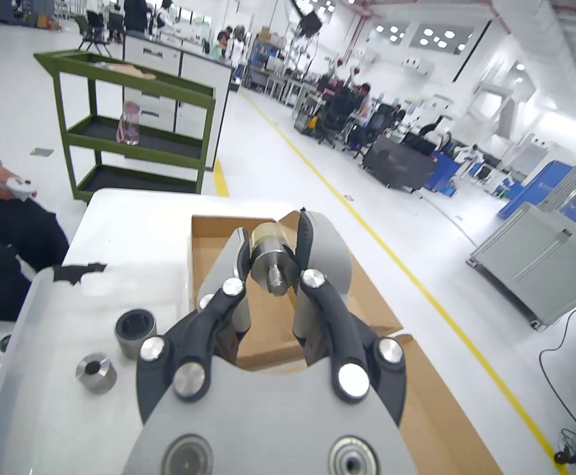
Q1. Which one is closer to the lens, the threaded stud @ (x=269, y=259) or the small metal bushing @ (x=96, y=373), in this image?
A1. The threaded stud is closer to the camera.

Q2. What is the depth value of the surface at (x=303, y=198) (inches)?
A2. It's 84.6 in away.

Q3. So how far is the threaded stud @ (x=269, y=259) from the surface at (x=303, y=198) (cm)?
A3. Roughly 207.8 cm in a straight line.

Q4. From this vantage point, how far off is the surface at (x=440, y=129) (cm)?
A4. It's roughly 290.2 cm from the lens.

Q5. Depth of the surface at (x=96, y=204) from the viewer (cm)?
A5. The camera is 50.8 cm from the surface at (x=96, y=204).

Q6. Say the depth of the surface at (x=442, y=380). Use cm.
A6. 41.8 cm from the camera.

